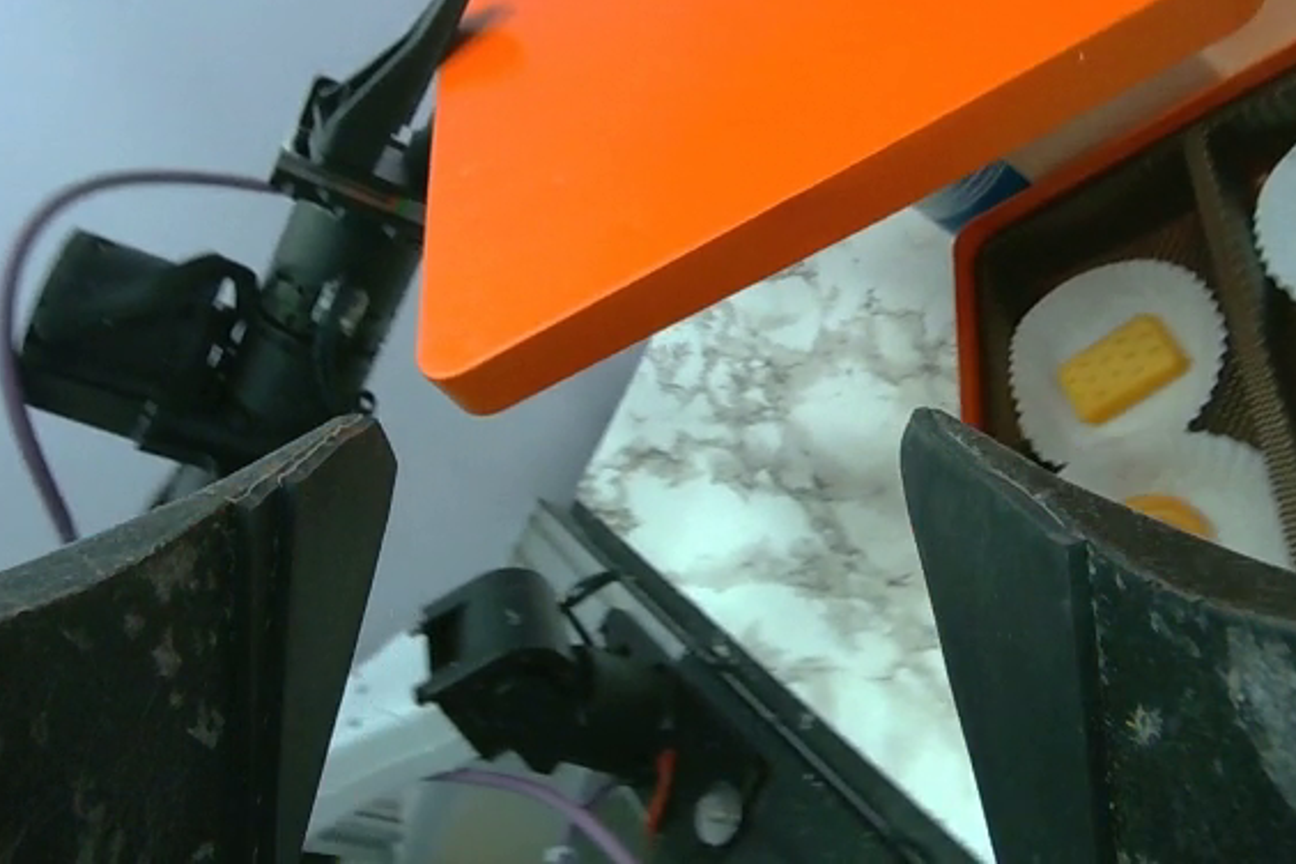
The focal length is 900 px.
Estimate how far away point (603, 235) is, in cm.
20.8
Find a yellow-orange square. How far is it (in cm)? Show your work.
Pixel: (1124, 364)
Edges: (1071, 400), (1172, 337)
Size in the image = √((1172 - 1071)² + (400 - 337)²) = 119 px
True size ≈ 4.7 cm
Depth = focal length · true size / size in the image = 900 · 4.7 / 119 = 35.5 cm
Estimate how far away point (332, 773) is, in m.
0.444
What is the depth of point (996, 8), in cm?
18.8
